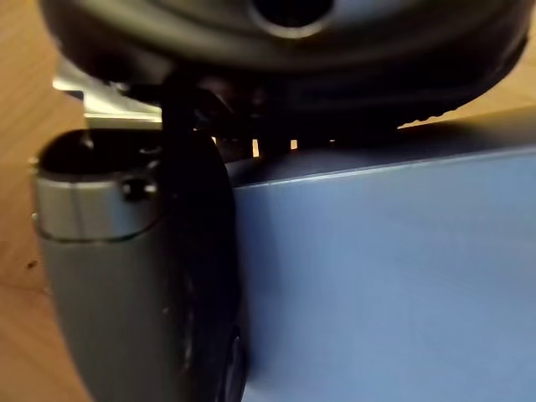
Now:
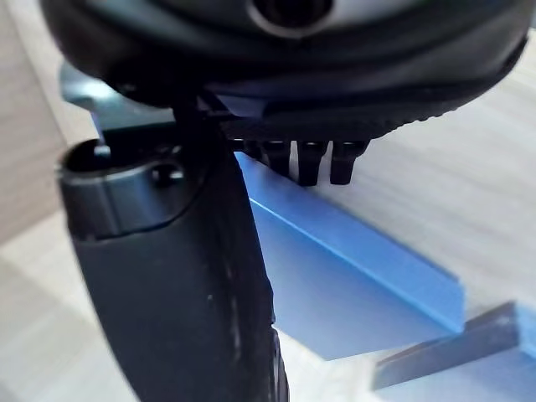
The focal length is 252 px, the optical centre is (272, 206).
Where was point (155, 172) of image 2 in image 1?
on the gripper
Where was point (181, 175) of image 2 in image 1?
on the gripper
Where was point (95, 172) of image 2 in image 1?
on the gripper
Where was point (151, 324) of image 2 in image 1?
on the gripper
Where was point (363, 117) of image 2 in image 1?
on the gripper
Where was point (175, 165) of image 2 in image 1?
on the gripper
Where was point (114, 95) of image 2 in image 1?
moved
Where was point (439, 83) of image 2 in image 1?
on the gripper
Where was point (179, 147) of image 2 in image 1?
on the gripper
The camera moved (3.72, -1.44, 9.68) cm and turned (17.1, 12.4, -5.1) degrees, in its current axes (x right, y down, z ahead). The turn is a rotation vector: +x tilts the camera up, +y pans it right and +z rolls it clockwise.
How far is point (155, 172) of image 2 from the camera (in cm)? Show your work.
In image 1: it moves with the camera, so can't triangulate
Depth ≈ 4.3 cm
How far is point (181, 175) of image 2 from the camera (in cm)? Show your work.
In image 1: it moves with the camera, so can't triangulate
Depth ≈ 4.6 cm
